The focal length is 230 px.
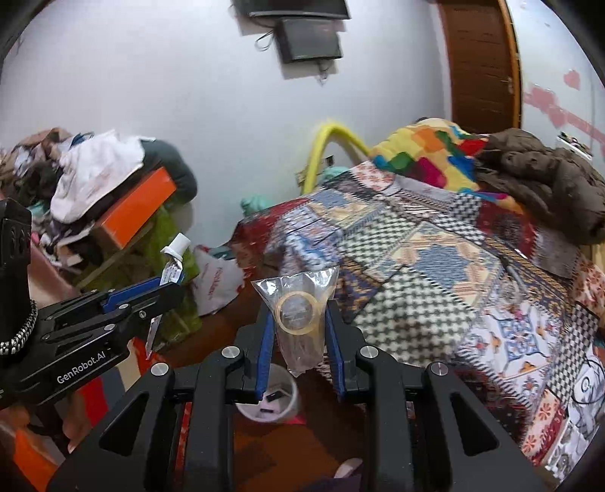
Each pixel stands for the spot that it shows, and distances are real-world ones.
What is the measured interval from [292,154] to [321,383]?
1194 millimetres

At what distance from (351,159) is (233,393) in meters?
1.730

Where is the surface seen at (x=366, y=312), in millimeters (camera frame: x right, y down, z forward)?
(133, 116, 412)

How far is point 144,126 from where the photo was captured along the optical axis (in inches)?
30.97

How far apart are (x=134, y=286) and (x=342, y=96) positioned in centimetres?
159.4

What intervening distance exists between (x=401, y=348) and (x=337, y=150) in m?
1.413

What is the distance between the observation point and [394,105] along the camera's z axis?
1564 millimetres

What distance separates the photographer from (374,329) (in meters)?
0.395

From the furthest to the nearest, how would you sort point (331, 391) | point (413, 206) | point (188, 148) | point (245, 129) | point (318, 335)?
point (245, 129), point (188, 148), point (331, 391), point (413, 206), point (318, 335)

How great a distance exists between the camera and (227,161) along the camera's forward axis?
3.654ft

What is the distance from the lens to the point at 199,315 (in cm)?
102.4

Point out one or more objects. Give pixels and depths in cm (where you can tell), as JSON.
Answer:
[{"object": "small white bin", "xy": [270, 397], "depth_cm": 69.2}, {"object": "clear plastic bag", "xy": [300, 314]}]

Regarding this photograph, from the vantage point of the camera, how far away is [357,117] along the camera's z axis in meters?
1.424

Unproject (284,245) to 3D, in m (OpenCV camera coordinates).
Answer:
(-0.025, -0.010, 0.525)

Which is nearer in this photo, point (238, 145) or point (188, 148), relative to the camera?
point (188, 148)

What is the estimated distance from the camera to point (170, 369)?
64 millimetres

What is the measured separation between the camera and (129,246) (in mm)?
581

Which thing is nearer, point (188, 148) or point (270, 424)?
point (270, 424)
